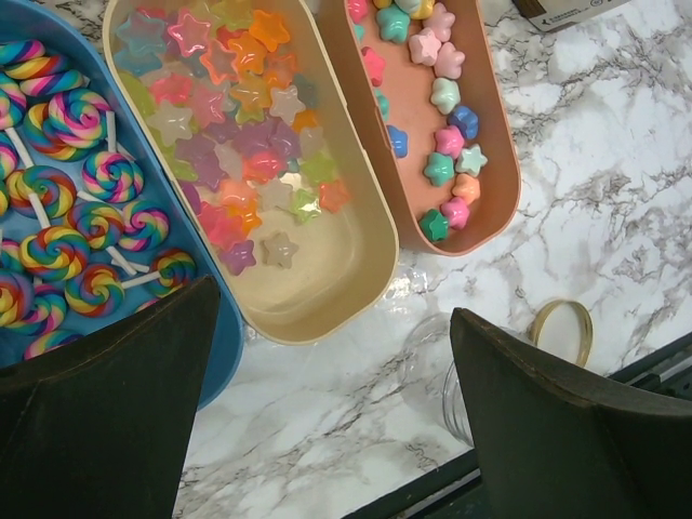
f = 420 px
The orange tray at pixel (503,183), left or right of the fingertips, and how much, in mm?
Close to 119 mm to the right.
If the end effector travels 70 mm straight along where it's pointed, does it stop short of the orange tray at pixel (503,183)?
Yes.
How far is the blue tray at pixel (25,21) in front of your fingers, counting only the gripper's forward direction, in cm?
10 cm forward.
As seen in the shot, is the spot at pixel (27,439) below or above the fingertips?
The spot at pixel (27,439) appears below the fingertips in the shot.
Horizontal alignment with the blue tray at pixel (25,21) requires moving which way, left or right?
It's left for the blue tray at pixel (25,21).
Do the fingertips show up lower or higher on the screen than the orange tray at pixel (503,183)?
In the image, the fingertips appear lower than the orange tray at pixel (503,183).
